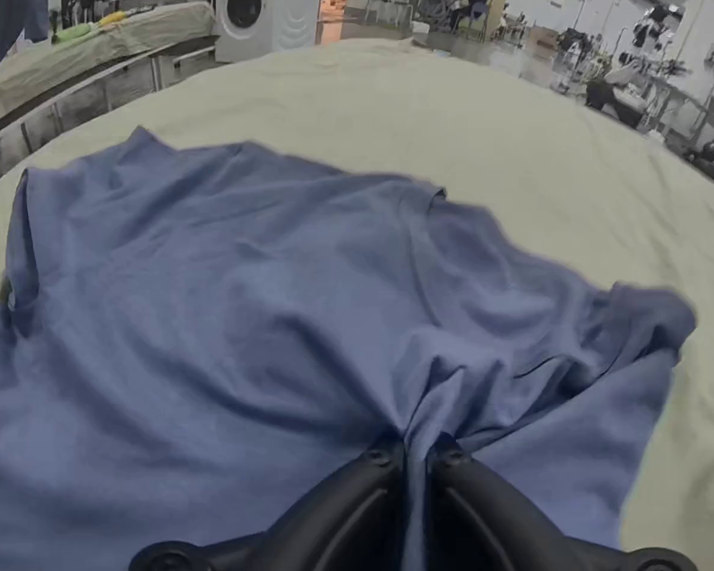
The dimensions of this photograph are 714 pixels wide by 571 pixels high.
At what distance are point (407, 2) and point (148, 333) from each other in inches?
278.41

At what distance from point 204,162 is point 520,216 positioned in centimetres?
24.2

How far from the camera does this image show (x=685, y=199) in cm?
37.7

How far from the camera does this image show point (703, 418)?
0.401ft

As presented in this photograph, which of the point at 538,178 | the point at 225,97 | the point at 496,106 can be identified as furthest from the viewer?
the point at 496,106

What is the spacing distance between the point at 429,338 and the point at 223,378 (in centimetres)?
8.9

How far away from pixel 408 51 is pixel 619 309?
849mm

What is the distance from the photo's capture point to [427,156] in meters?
0.290

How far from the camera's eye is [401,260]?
17.1 centimetres

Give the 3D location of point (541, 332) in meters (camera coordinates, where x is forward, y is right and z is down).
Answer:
(0.154, 0.093, 0.024)

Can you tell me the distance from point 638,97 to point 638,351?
4.457 meters

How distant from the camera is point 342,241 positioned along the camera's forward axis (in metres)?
0.178

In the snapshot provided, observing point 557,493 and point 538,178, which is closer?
point 557,493

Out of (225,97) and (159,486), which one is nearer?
(159,486)

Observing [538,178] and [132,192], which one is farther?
[538,178]

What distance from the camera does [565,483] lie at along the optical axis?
0.340 feet

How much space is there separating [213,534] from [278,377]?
0.069 m

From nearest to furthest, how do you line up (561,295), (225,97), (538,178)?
(561,295) → (538,178) → (225,97)

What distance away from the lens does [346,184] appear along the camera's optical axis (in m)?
0.216

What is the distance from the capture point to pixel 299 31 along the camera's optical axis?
211.3 centimetres

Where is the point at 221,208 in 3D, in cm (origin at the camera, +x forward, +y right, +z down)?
(19.9, -8.5, -4.7)

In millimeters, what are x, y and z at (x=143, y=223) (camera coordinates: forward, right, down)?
(192, -139, -39)

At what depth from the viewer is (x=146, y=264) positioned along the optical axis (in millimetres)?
171
